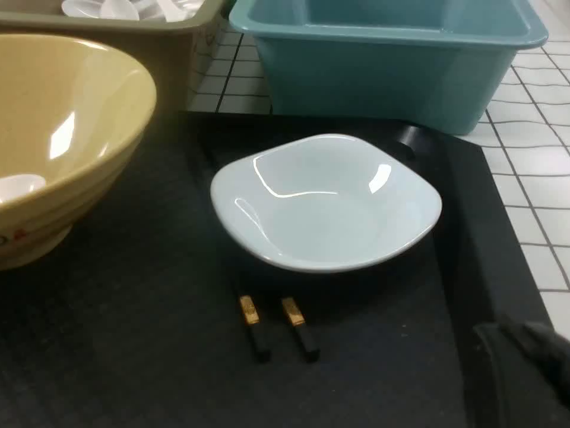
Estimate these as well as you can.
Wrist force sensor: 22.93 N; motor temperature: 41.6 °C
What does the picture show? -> It shows a black tray with a pale dish, a yellow bowl and two small black and gold pieces on it, with a teal bin and an olive-brown bin behind.
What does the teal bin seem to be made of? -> It seems to be made of plastic.
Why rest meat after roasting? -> Resting lets the juices settle back into the meat, so fewer run out when it's cut.
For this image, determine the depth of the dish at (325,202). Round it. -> Around 0.37 metres.
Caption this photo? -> A pale, glossy dish sits on a black tray beside a yellow bowl and plastic bins.
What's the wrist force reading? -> The wrist force sensor reads 22.93 N.
